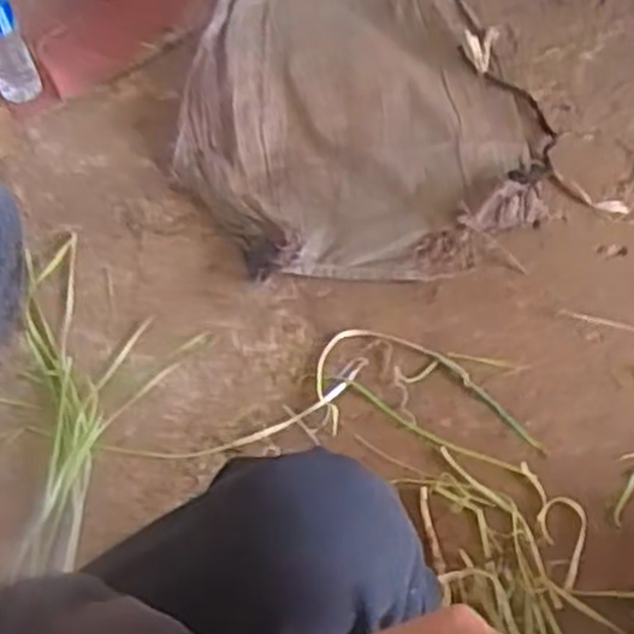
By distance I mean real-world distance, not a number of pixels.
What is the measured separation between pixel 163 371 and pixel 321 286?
0.225 m

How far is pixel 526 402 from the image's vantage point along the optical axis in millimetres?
975

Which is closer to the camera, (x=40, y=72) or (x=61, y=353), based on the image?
(x=61, y=353)

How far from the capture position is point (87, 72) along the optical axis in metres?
1.495

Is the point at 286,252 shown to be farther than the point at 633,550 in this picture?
Yes

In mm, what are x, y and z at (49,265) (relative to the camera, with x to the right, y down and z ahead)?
(-355, -67, 1203)

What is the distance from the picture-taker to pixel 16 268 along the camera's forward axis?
1.206 meters

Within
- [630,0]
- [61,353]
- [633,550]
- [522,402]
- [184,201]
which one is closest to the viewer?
[633,550]

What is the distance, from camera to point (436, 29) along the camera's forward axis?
4.591 ft

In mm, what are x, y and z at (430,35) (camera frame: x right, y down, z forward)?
(180, -442, 1402)

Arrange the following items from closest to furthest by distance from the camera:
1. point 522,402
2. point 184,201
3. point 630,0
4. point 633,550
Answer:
point 633,550, point 522,402, point 184,201, point 630,0

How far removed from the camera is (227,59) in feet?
4.221

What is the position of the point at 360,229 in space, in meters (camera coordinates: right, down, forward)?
(0.059, -0.116, 1.171)

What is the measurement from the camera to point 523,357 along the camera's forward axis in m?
1.018

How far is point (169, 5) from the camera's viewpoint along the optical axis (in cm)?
167.1

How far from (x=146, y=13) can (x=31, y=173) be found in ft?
1.542

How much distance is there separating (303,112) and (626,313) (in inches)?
21.40

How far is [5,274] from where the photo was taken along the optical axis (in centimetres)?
119.3

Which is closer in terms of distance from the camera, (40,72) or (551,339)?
(551,339)

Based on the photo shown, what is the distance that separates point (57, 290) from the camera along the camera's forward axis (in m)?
1.178

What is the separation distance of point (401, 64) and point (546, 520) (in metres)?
0.747

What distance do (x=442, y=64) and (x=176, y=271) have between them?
0.542 metres

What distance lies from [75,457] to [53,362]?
140mm
